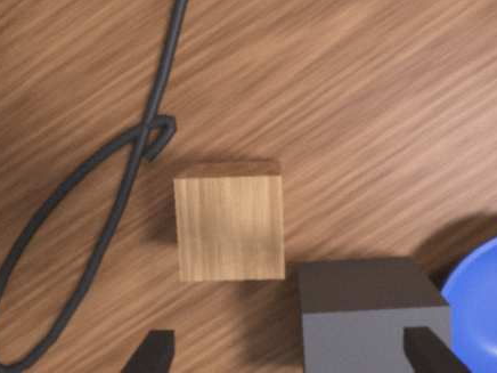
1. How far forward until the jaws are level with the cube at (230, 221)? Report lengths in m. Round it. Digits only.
0.06
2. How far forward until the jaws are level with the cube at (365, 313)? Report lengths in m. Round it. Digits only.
0.05
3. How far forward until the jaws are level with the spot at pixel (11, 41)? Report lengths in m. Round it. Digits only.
0.11
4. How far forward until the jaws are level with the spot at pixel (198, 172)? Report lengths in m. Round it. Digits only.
0.08
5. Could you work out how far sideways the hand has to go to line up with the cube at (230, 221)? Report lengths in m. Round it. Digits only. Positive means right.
-0.02
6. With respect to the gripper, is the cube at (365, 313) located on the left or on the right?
right
